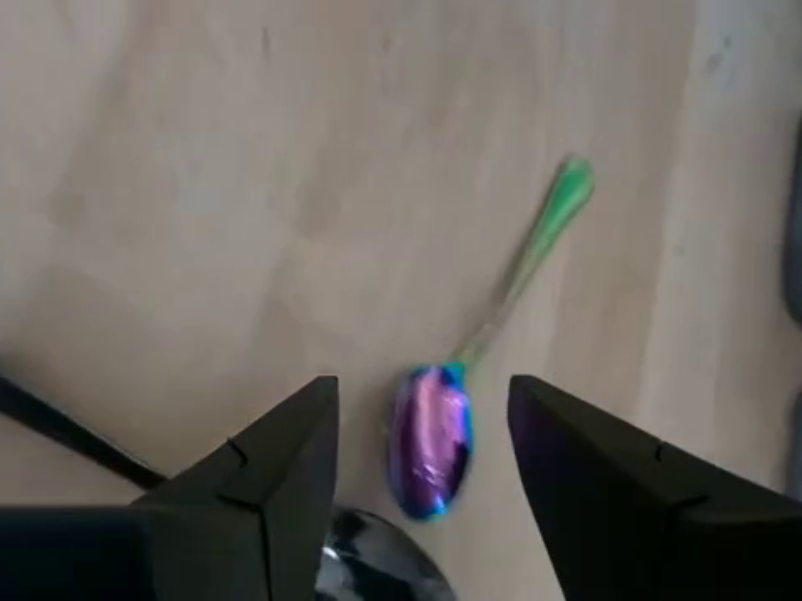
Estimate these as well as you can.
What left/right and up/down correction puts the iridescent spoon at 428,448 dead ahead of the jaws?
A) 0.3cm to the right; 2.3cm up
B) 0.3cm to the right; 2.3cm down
B

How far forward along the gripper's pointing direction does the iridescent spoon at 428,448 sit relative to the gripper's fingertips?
1.5cm

